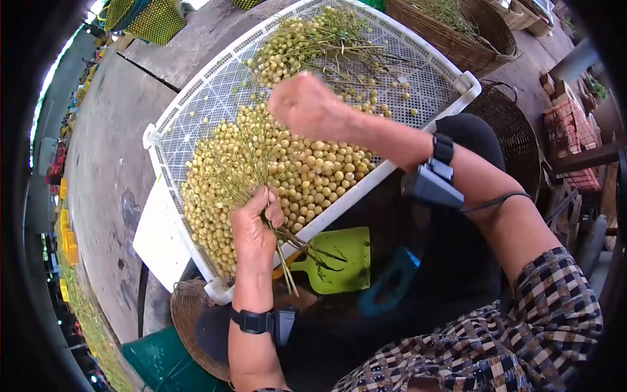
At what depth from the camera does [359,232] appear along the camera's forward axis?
27.07 inches

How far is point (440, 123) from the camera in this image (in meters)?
0.318

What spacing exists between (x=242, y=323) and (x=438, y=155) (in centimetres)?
33.6

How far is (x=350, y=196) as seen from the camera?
0.352 metres

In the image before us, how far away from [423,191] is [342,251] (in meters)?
0.569

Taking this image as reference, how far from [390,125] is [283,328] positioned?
1.001 feet

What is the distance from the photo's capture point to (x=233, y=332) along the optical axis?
9.21 inches

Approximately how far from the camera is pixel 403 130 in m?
0.190

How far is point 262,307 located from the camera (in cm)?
24.8

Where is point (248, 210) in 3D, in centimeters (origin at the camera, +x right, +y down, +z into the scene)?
(-10.8, 1.7, 26.1)

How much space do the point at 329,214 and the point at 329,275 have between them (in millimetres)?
431

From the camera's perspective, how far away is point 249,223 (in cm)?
25.5

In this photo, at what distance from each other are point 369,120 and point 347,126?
25 mm

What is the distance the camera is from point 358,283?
685 millimetres

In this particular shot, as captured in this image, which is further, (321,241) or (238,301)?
(321,241)

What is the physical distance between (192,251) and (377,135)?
47.1 cm

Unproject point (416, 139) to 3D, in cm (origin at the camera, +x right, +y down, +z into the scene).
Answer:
(9.3, -6.1, 18.9)

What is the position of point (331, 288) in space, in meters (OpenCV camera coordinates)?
(0.015, 0.328, 0.681)

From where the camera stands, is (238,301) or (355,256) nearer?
(238,301)

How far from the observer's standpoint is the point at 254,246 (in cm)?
25.4
